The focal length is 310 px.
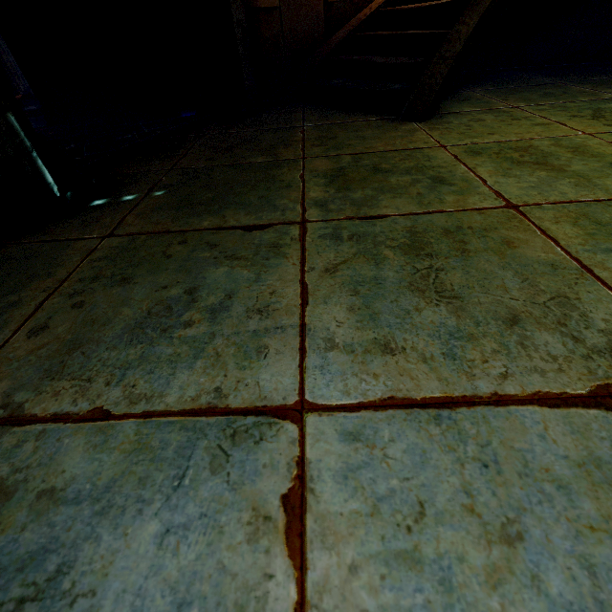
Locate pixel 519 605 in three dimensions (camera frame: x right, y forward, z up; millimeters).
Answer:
(380, 544, -533)

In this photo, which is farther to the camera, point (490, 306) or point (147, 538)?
point (490, 306)

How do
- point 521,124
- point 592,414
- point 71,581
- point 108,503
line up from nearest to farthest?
1. point 71,581
2. point 108,503
3. point 592,414
4. point 521,124

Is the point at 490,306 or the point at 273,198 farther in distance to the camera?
the point at 273,198

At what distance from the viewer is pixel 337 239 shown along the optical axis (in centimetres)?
152

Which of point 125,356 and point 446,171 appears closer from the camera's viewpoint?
point 125,356

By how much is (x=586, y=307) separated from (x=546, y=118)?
110 inches

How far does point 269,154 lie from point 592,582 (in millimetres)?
2915

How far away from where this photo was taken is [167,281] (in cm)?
137

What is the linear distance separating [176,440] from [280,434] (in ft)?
0.92

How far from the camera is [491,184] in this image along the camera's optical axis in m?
1.86

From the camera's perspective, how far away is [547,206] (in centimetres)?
161

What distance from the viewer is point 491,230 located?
4.82 feet

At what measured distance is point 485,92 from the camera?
3934mm

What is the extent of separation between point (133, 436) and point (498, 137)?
10.5 feet

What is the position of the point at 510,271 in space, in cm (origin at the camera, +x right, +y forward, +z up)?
(82, 123, 14)

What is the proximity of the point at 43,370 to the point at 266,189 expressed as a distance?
5.15 ft

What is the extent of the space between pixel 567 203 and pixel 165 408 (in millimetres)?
2101

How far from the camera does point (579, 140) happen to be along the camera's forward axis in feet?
7.61

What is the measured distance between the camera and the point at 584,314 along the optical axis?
40.8 inches

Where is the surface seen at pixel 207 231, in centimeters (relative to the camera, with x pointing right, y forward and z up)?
(-54, 169, 41)

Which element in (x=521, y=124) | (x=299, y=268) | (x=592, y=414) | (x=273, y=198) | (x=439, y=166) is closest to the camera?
(x=592, y=414)

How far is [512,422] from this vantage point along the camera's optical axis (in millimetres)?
785
